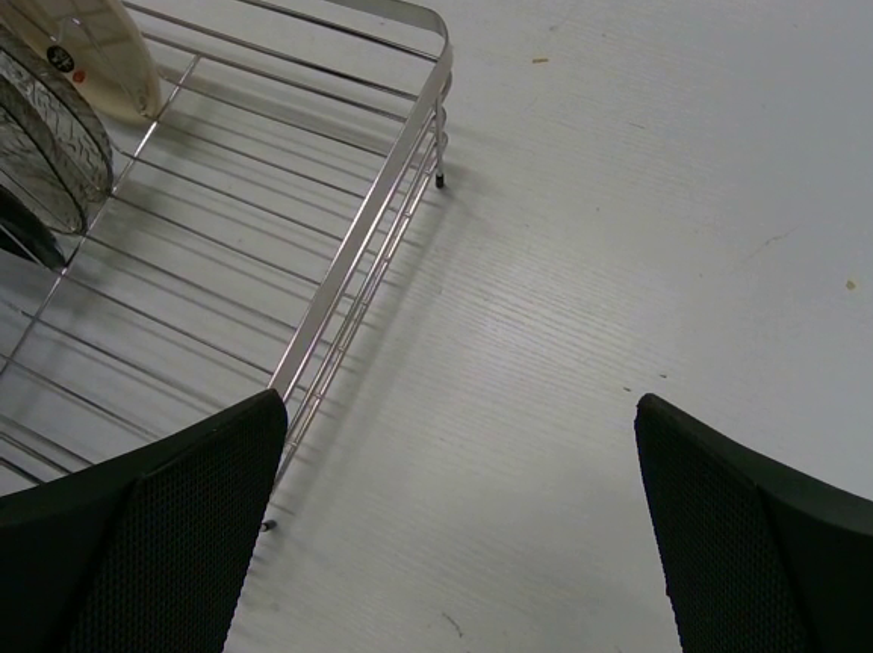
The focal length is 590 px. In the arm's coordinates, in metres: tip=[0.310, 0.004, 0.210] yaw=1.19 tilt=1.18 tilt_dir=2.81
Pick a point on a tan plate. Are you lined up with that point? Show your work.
Tan plate: at (68, 15)
Spot straight below the gripper: (512, 468)
Gap right in the image ≈ -0.260 m
Gap up in the image ≈ 0.260 m
Image right, in the arm's axes = (cos(yaw), sin(yaw)) = (cos(1.19), sin(1.19)) = (0.372, 0.928)
Image up, in the arm's axes = (-sin(yaw), cos(yaw)) = (-0.928, 0.372)
Move = gap right × image right + gap up × image up = -0.260 × (0.372, 0.928) + 0.260 × (-0.928, 0.372) = (-0.338, -0.145) m
Target = tip + move = (0.310, 0.004) + (-0.338, -0.145) = (-0.028, -0.141) m
Length of the move = √((-0.338)² + (-0.145)²) = 0.368 m
Lined up (within 0.02 m)? 0.368 ≥ 0.02, so no
